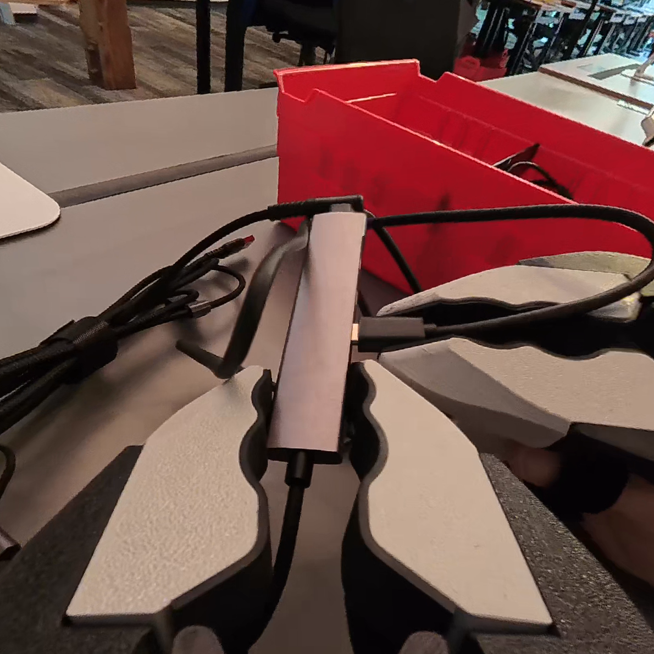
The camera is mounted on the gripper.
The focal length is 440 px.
Input: Can you tell if the spot at pixel (314,594) is closer to the camera than the spot at pixel (283,255)? Answer yes or no.
Output: No.
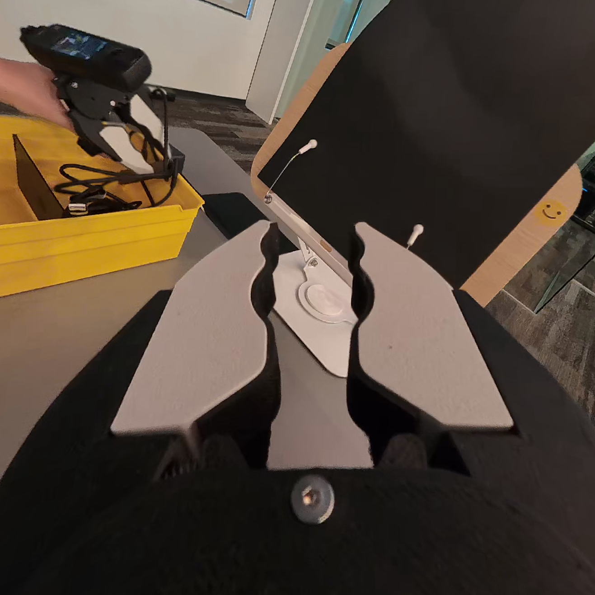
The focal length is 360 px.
Input: Can you tell if the spot at pixel (369,113) is closer to the camera than the spot at pixel (255,409)? Answer yes or no.
Output: No.
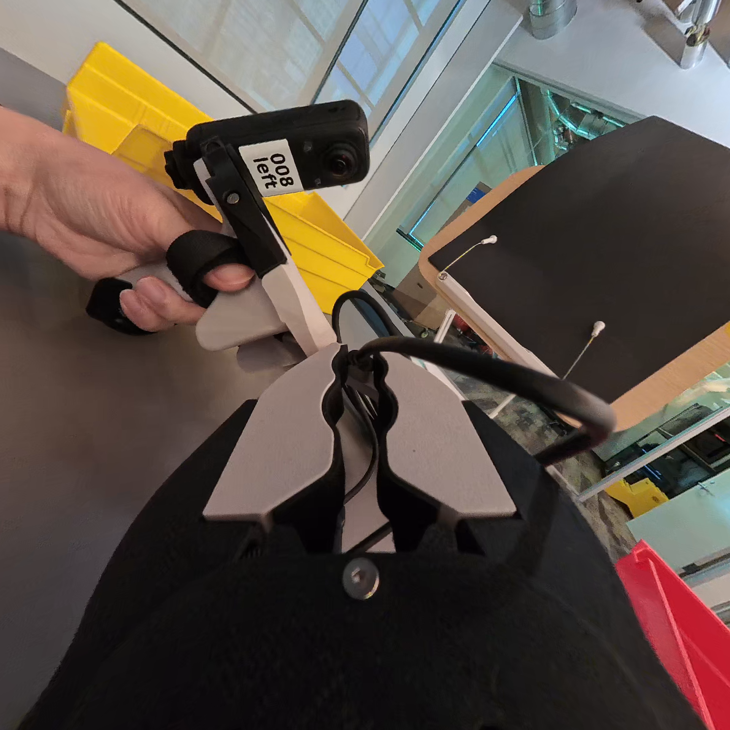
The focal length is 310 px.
Input: Can you tell if the spot at pixel (719,459) is closer to the camera than the spot at pixel (678,118)? Answer yes or no.
Output: No.
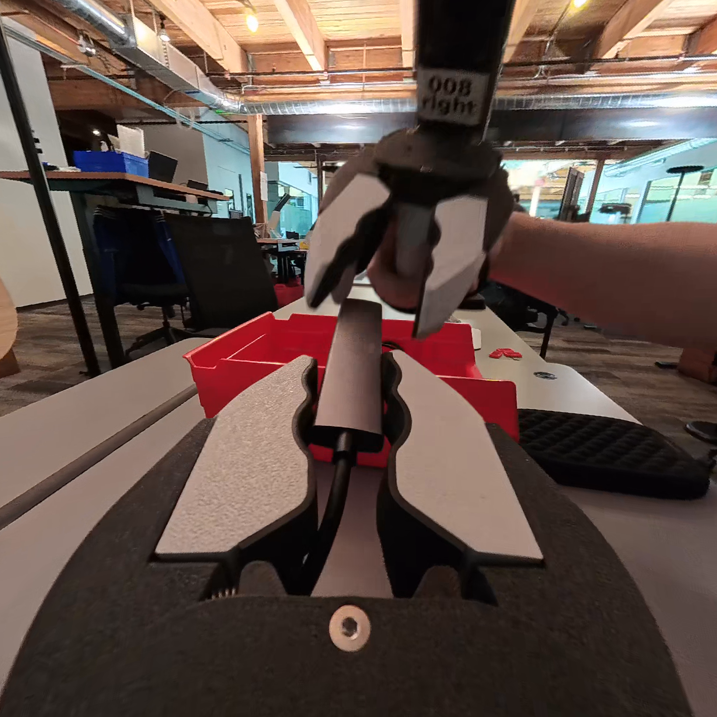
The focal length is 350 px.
Input: Can you tell if the spot at pixel (391,0) is closer to the camera than the spot at pixel (311,279)? Answer yes or no.
Output: No.
